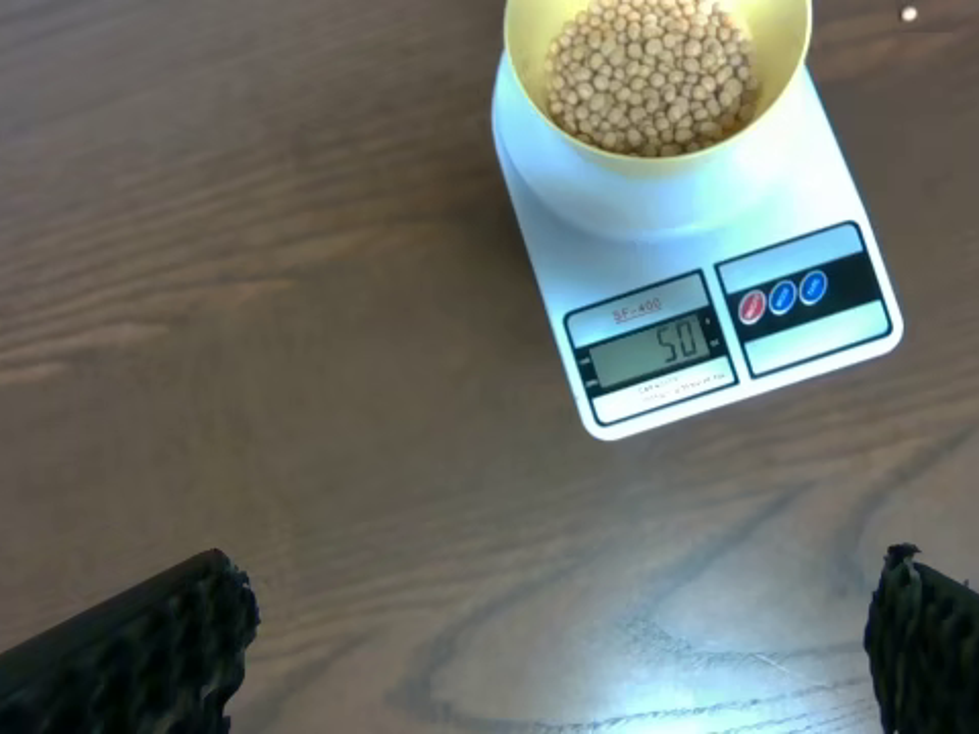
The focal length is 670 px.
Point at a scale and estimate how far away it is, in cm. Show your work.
Position in the image: (712, 274)
Endpoints: (531, 258), (843, 158)
Apparent size = √((843 − 531)² + (258 − 158)²) = 328 px
Physical size ≈ 15.1 cm
Distance from the camera = focal length × physical size ÷ apparent size = 670 × 15.1 ÷ 328 = 30.8 cm
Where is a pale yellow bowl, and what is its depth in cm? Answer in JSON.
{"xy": [776, 51], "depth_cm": 27.3}
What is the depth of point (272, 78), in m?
0.366
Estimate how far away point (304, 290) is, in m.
0.346
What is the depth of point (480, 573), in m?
0.317
